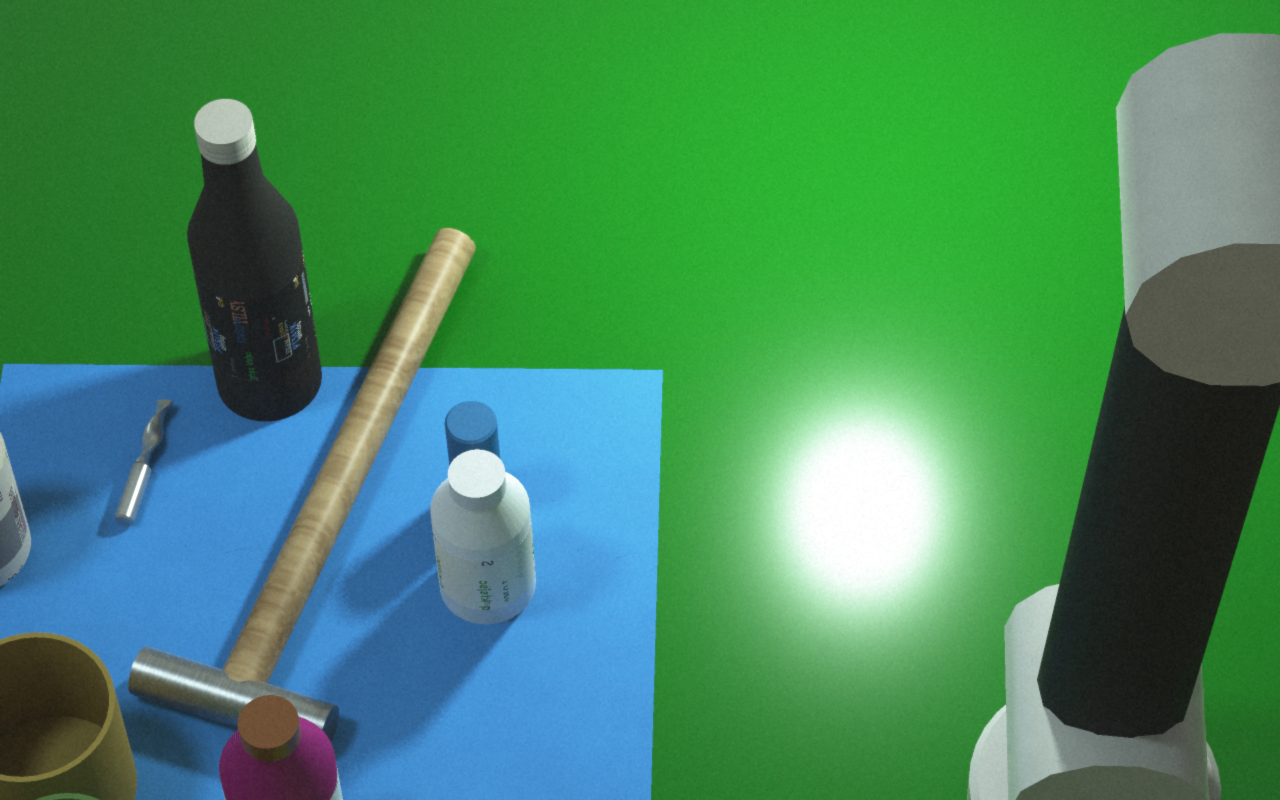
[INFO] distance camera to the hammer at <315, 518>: 2.03 m
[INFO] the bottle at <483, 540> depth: 1.95 m
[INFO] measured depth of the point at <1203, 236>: 1.46 m
